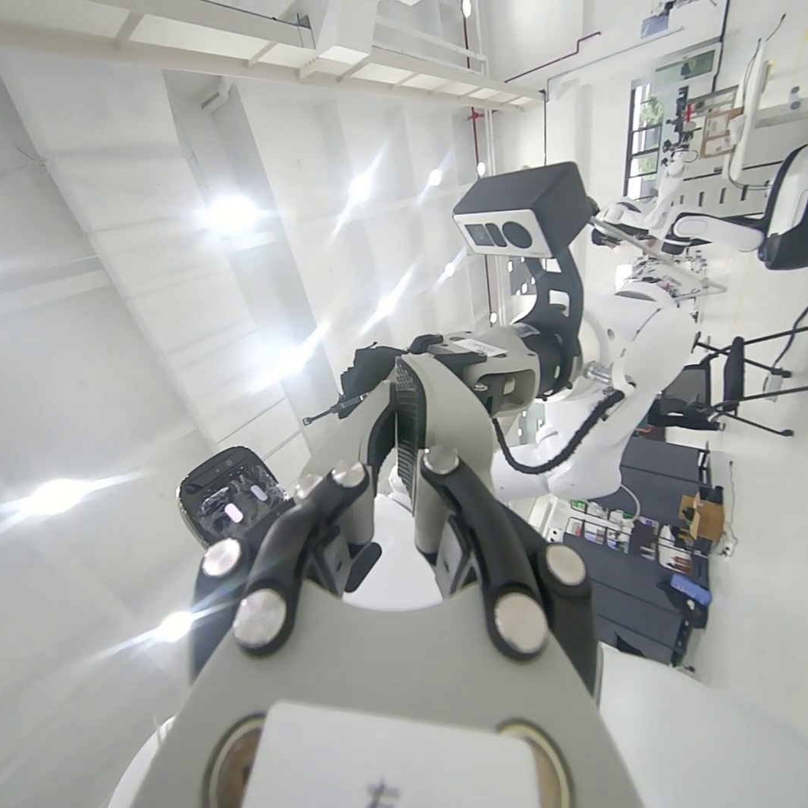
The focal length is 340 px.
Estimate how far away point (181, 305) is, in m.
2.65
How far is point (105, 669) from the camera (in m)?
2.65
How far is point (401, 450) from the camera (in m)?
0.13
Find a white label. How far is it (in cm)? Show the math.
Location: (318, 756)
Edge pixels: (257, 754), (532, 754)
Apparent size = 532 − 257 = 275 px
Real size ≈ 3.9 cm
Distance from the camera = focal length × real size / apparent size = 340 × 3.9 / 275 = 4.8 cm
